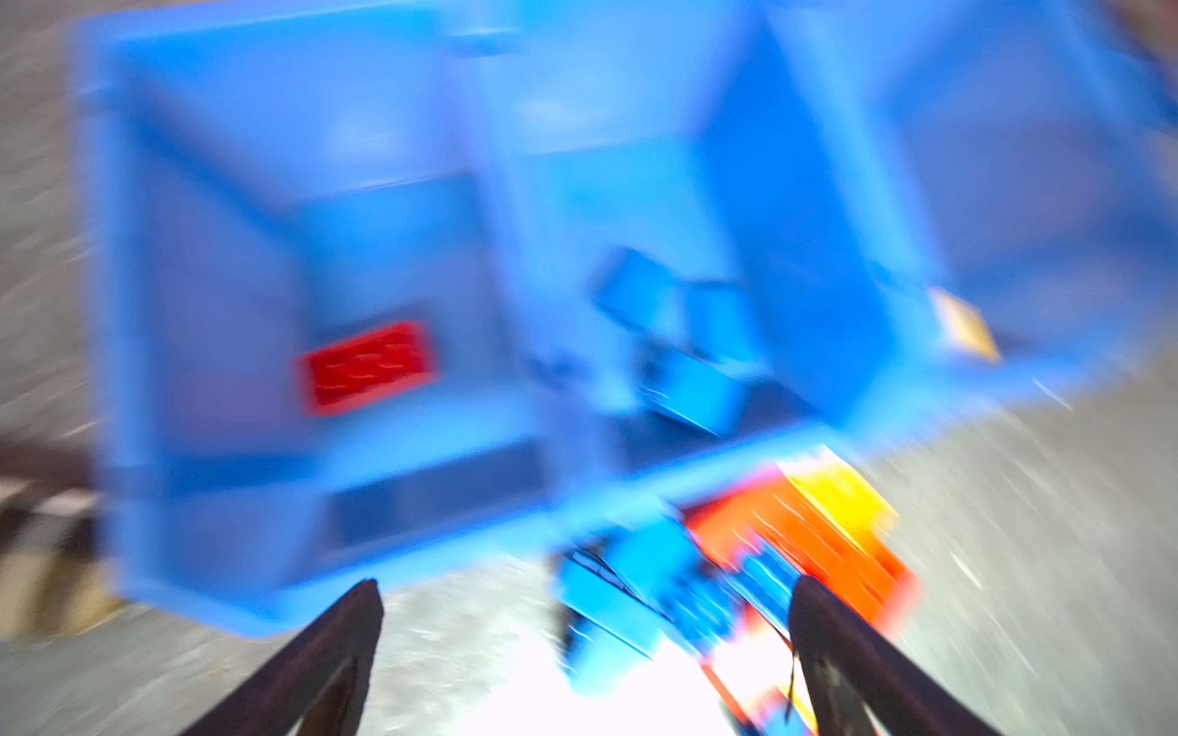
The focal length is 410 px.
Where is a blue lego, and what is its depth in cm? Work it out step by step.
Position in the image: (721, 323)
Endpoints: (718, 281), (728, 360)
Size in pixels = √((728 - 718)² + (360 - 281)²) = 80 px
Physical size ≈ 5.0 cm
Distance = focal length × physical size / size in pixels = 410 × 5.0 / 80 = 25.6 cm
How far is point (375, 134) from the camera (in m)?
0.236
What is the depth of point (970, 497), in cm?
28.0
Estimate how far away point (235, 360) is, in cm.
18.8
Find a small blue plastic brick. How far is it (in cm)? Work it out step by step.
Position in the image: (632, 297)
Endpoints: (619, 321), (652, 260)
Size in pixels = √((652 - 619)² + (321 - 260)²) = 69 px
Physical size ≈ 4.4 cm
Distance = focal length × physical size / size in pixels = 410 × 4.4 / 69 = 26.1 cm
